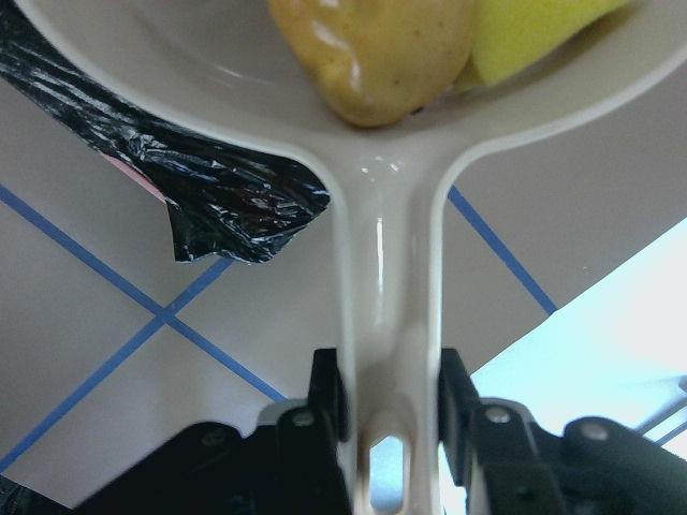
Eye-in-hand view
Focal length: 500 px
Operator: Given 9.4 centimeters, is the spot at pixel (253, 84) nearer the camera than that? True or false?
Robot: false
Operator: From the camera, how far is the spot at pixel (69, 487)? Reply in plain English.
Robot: 46.7 centimeters.
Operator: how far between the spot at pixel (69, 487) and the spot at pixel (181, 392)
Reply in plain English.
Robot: approx 15.5 centimeters
